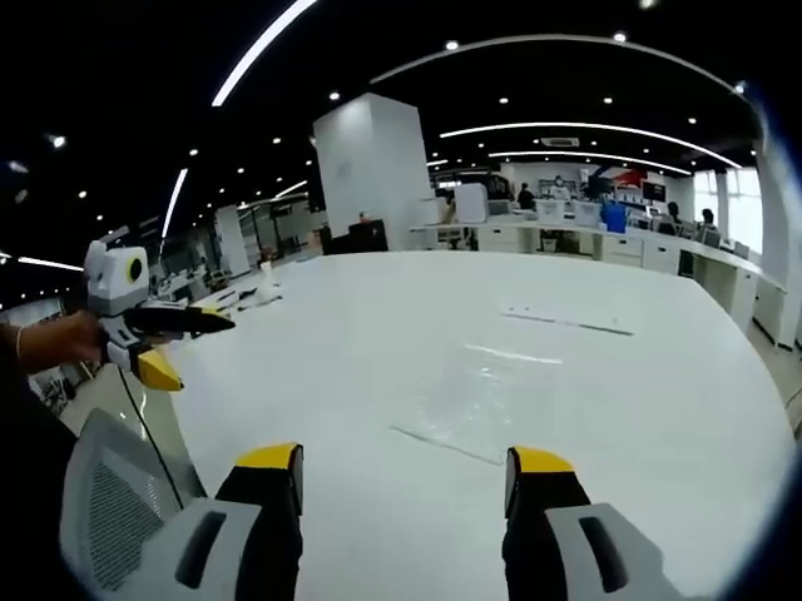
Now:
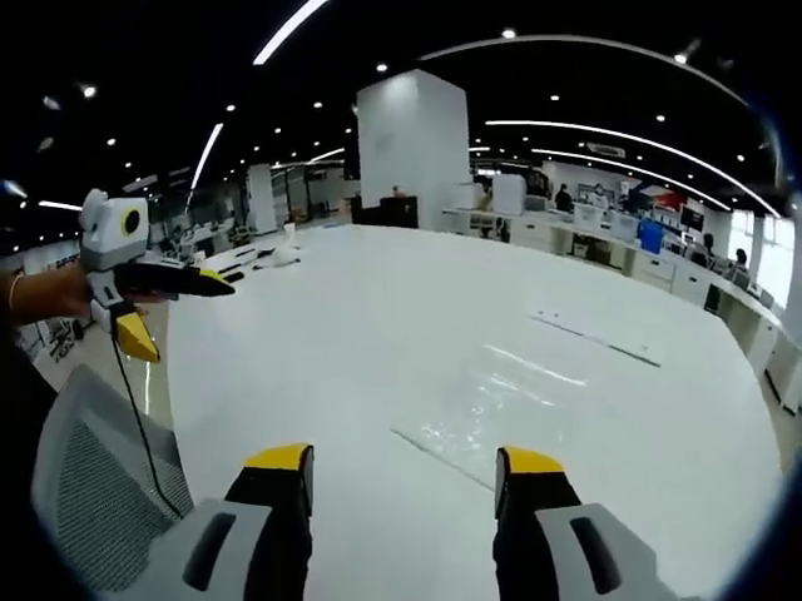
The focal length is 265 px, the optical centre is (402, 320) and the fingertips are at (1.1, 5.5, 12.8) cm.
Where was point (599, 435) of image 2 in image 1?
[582, 405]
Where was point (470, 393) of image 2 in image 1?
[455, 387]
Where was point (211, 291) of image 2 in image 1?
[214, 327]
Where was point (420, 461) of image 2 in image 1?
[418, 449]
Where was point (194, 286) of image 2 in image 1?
[199, 323]
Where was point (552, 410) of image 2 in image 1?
[533, 390]
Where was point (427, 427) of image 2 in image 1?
[423, 421]
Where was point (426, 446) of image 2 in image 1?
[425, 436]
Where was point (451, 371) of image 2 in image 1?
[436, 371]
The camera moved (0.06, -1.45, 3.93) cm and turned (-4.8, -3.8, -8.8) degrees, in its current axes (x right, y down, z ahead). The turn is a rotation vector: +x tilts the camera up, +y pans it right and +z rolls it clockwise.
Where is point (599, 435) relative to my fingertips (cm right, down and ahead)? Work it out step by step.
Match in image 1: (582, 405)
Lens distortion: too large to triangulate
Estimated depth ~ 21.9 cm
Right of the camera ~ 22.7 cm
Down from the camera ~ 13.2 cm
Offset = (right, down, depth) - fingertips = (22.7, 13.2, 21.9) - (1.1, 5.5, 12.8) = (21.6, 7.7, 9.1) cm
If I closed now, would that point be between the fingertips? no
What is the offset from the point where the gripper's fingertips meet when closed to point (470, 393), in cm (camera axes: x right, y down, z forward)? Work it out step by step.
Match in image 1: (455, 387)
Lens distortion: small
With the camera's turn undone = (455, 387) rotated by (4.8, 3.8, 8.8) degrees = (463, 373)
Disparity in y = 373 - 393 = -20 px
Pixels from centre = 373 - 320 = 53 px
Depth = (focal length * move down - pixels from centre * move ahead) / disparity = (265 * (-1.45) - 53 * 3.93) / (-20) = (-384.25 - 208.29) / (-20) = -592.54 / (-20) = 29.6 cm
Right of the camera ~ 8.1 cm
Down from the camera ~ 8.7 cm
Offset = (right, down, depth) - fingertips = (8.1, 8.7, 29.6) - (1.1, 5.5, 12.8) = (7.0, 3.2, 16.8) cm
If I closed now, would that point be between the fingertips? no
